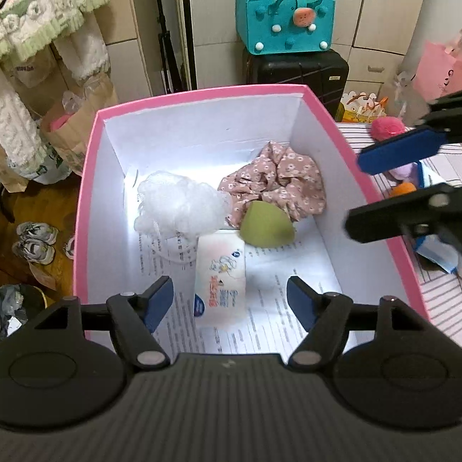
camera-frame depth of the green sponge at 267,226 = 22.6 cm.
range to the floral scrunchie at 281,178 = 25.5 cm.
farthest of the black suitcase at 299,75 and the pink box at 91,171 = The black suitcase.
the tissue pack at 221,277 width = 4.3 cm.
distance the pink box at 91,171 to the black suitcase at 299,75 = 77.9 cm.
